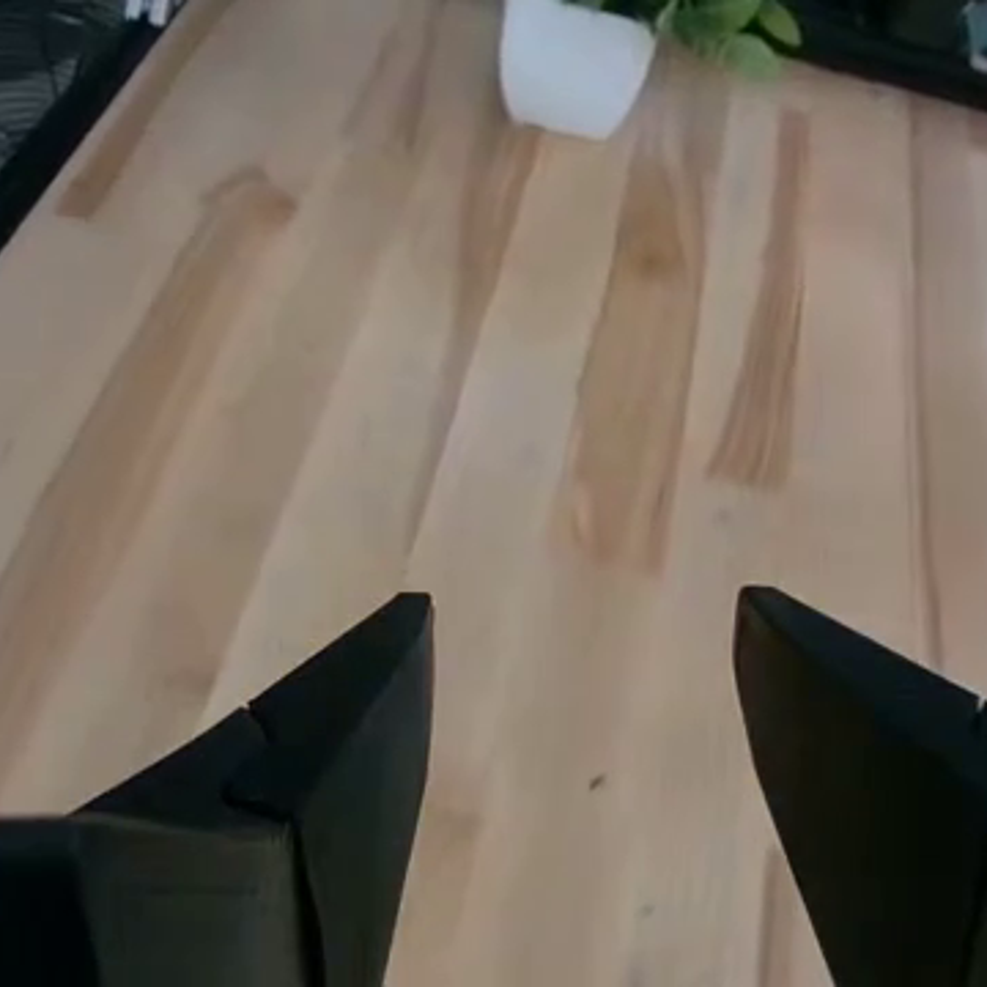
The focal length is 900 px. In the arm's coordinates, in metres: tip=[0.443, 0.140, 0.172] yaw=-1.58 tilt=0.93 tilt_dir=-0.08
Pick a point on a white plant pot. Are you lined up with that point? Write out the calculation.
White plant pot: pixel (574, 64)
Where the gripper would land, going straight down: (500, 886)
Gap right in the image ≈ 0.025 m
Gap up in the image ≈ 0.324 m
Image right, in the arm's axes = (cos(yaw), sin(yaw)) = (cos(-1.58), sin(-1.58)) = (-0.009, -1.000)
Image up, in the arm's axes = (-sin(yaw), cos(yaw)) = (1.000, -0.009)
Move = gap right × image right + gap up × image up = 0.025 × (-0.009, -1.000) + 0.324 × (1.000, -0.009) = (0.324, -0.028) m
Goal = tip + move = (0.443, 0.140) + (0.324, -0.028) = (0.767, 0.112) m
Length of the move = √(0.324² + (-0.028)²) = 0.325 m
Lined up (within 0.02 m)? 0.325 ≥ 0.02, so no
